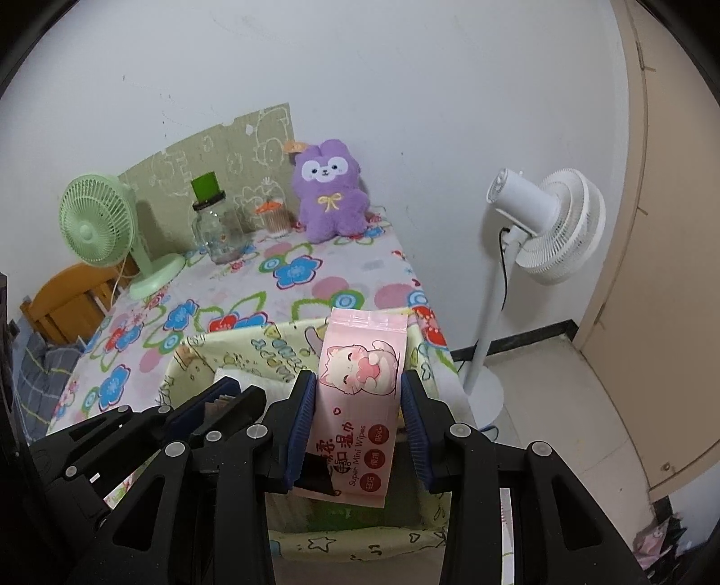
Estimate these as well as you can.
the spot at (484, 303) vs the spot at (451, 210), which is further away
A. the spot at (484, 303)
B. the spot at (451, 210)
A. the spot at (484, 303)

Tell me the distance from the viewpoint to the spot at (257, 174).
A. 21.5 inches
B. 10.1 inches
A. 21.5 inches

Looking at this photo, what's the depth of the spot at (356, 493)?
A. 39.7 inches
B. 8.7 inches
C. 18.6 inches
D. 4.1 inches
D. 4.1 inches

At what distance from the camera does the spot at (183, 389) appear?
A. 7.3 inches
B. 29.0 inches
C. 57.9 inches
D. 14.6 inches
A. 7.3 inches

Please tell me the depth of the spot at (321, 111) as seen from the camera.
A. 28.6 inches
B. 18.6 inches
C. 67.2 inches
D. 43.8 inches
B. 18.6 inches

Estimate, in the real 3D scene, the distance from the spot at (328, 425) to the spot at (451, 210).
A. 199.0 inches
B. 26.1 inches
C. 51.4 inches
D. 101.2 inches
B. 26.1 inches

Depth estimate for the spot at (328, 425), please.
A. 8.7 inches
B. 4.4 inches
B. 4.4 inches

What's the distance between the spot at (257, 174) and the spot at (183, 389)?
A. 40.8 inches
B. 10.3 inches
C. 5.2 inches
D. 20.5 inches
D. 20.5 inches

